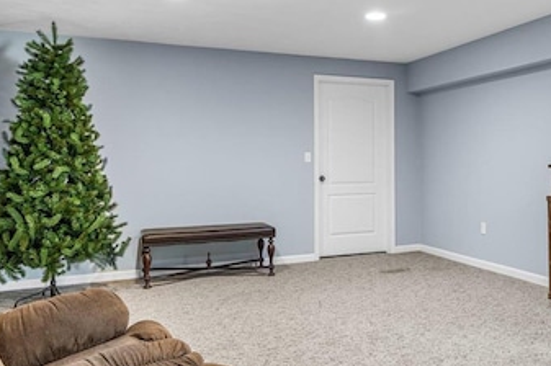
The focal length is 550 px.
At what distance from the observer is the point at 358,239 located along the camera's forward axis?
6482 mm

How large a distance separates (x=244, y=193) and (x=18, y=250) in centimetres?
215

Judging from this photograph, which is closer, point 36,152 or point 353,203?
point 36,152

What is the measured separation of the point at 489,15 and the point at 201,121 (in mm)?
3045

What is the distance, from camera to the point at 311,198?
20.4ft

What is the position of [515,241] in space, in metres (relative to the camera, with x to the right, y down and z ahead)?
(2.28, 0.56, 4.94)

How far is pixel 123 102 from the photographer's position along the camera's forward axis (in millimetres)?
5617

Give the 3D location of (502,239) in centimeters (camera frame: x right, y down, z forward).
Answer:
(223, 56, 514)

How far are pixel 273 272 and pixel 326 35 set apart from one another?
2.38 meters

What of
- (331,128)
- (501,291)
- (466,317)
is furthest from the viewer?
(331,128)

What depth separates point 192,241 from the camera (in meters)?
5.29

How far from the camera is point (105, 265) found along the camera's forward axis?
5577 mm

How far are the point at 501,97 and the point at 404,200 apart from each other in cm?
189

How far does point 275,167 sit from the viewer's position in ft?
20.0

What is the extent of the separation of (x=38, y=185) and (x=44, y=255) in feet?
1.81

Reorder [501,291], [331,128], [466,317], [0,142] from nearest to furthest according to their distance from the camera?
[466,317]
[501,291]
[0,142]
[331,128]

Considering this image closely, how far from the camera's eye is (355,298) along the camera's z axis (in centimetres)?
448

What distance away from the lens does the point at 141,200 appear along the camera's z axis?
5.67m

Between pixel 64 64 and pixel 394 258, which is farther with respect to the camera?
pixel 394 258

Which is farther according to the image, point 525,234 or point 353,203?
point 353,203

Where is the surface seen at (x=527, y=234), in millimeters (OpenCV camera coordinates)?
(2326, 482, 4794)

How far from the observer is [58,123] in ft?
15.5

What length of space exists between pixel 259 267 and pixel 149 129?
1.77 m
